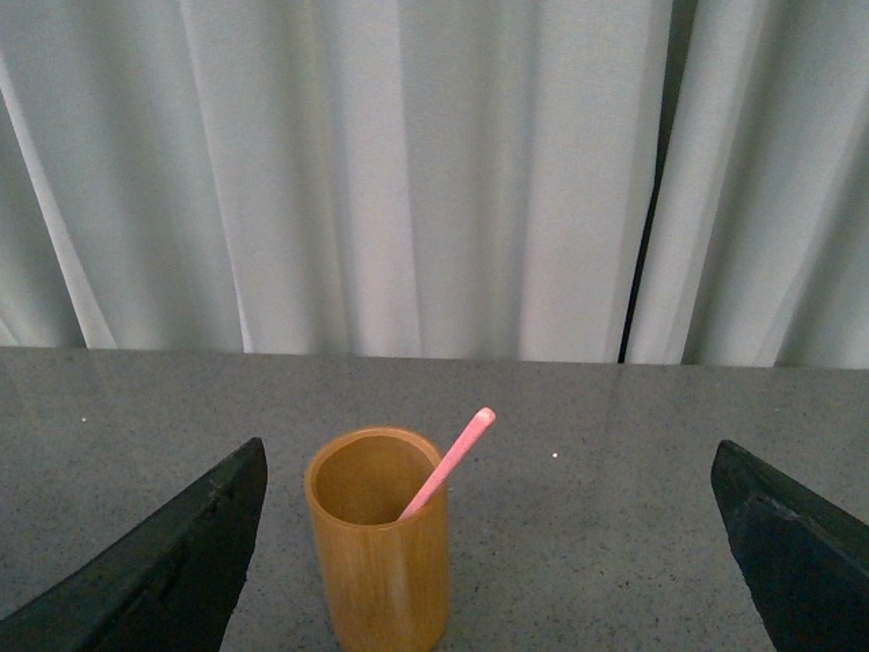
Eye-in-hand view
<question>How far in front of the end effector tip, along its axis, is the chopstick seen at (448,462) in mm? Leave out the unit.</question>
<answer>113</answer>
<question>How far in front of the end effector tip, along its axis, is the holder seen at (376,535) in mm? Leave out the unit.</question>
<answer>112</answer>
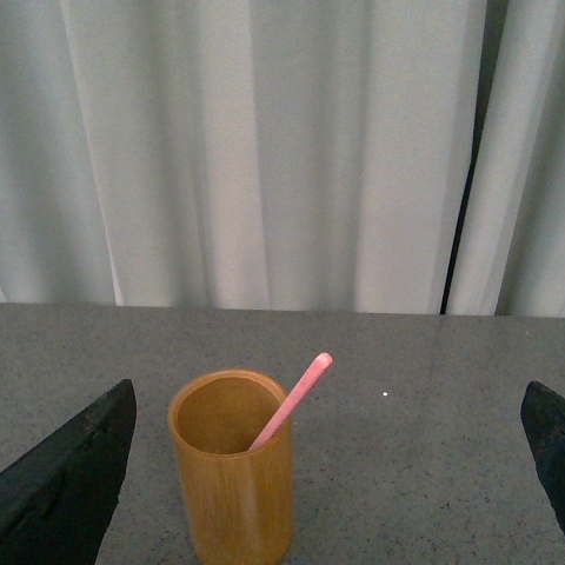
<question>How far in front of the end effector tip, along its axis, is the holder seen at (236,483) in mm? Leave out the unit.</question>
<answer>112</answer>
